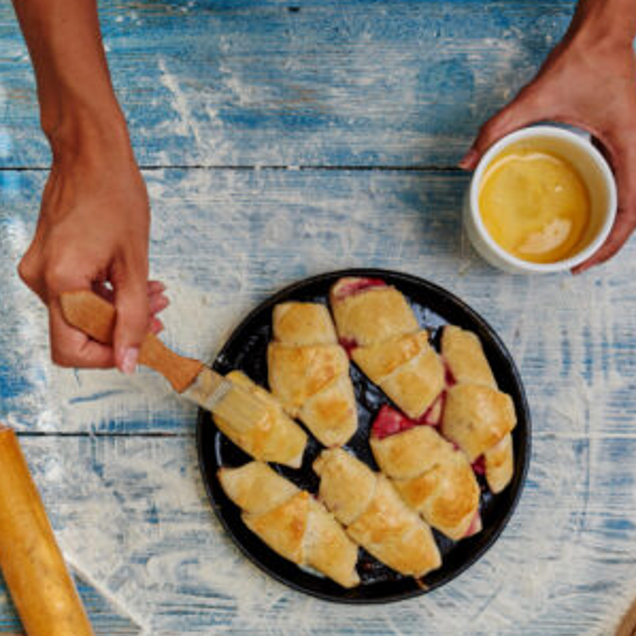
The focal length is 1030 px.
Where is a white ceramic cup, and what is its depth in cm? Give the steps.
Position in the image: (579, 162)
Edge pixels: (477, 249), (603, 156)
Span in the image = sqrt((603 - 477)**2 + (249 - 156)**2) = 157 px
True span ~ 9.4 cm
Distance = focal length * true span / span in the image = 1030 * 9.4 / 157 = 61.7 cm
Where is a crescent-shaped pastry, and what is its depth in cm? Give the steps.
Position in the image: (477, 407)
Edge pixels: (452, 326), (500, 490)
Span in the image = sqrt((500 - 452)**2 + (490 - 326)**2) = 171 px
True span ~ 10.6 cm
Distance = focal length * true span / span in the image = 1030 * 10.6 / 171 = 63.8 cm
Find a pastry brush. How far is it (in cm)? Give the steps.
Position in the image: (171, 364)
Edge pixels: (60, 296), (264, 422)
Span in the image = sqrt((264 - 60)**2 + (422 - 296)**2) = 240 px
True span ~ 14.3 cm
Distance = focal length * true span / span in the image = 1030 * 14.3 / 240 = 61.4 cm
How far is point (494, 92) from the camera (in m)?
0.692
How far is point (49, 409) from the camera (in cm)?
68.4
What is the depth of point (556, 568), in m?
0.679
